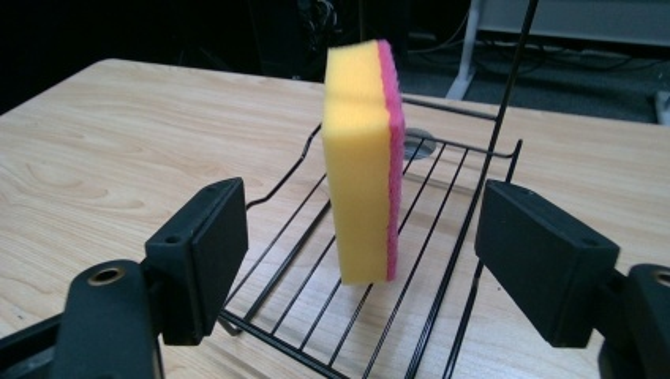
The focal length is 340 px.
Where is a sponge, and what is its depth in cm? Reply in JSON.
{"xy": [364, 119], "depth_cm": 12.3}
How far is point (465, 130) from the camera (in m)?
0.336
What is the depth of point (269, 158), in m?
0.340
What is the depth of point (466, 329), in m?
0.204
